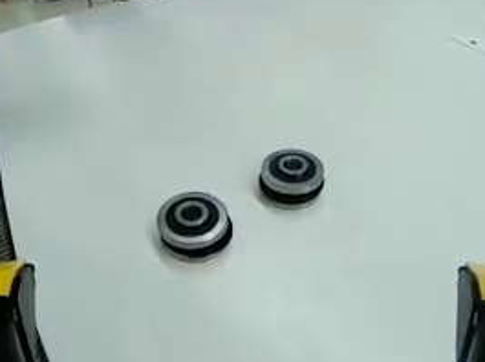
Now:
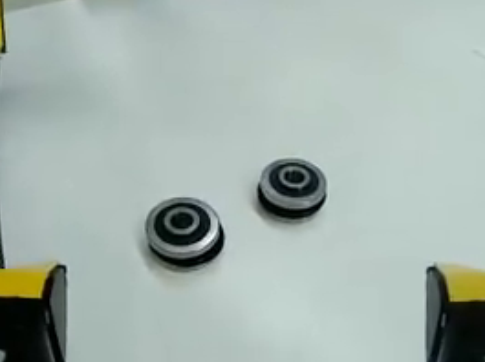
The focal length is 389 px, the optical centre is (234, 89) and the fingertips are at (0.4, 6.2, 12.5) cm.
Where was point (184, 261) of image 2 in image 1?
[195, 252]
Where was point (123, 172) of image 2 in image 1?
[127, 174]
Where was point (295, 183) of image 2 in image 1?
[294, 170]
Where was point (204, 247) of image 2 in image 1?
[213, 237]
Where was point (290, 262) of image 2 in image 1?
[295, 247]
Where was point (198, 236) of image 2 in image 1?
[208, 227]
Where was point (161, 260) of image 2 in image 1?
[174, 252]
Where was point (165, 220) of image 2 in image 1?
[176, 213]
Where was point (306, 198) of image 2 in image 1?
[305, 183]
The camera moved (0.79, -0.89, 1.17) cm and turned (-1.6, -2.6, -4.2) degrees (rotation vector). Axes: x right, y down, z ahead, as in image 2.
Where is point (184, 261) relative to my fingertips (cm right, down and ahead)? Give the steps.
In image 1: (195, 252)
Lens distortion: too large to triangulate
Depth by eye: about 19.3 cm
Right of the camera: about -2.7 cm
Down from the camera: about 9.3 cm
From the fingertips = (right, down, depth) - fingertips = (-2.7, 9.3, 19.3) - (0.4, 6.2, 12.5) = (-3.1, 3.1, 6.8) cm
Between the fingers? no
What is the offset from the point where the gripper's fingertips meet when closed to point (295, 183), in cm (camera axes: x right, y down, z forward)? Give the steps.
In image 1: (294, 170)
Lens distortion: small
With the camera's turn undone = (294, 170) rotated by (1.6, 2.6, 4.2) degrees = (306, 164)
Shift in y = 164 - 183 = -19 px
Pixels from centre = 164 - 89 = 75 px
Depth = (focal length * move down - pixels from centre * move ahead) / shift = (389 * (-0.89) - 75 * 1.17) / (-19) = (-346.21 - 87.75) / (-19) = -433.96 / (-19) = 22.8 cm
Right of the camera: about 3.7 cm
Down from the camera: about 5.7 cm
From the fingertips = (right, down, depth) - fingertips = (3.7, 5.7, 22.8) - (0.4, 6.2, 12.5) = (3.3, -0.5, 10.3) cm
Between the fingers? no
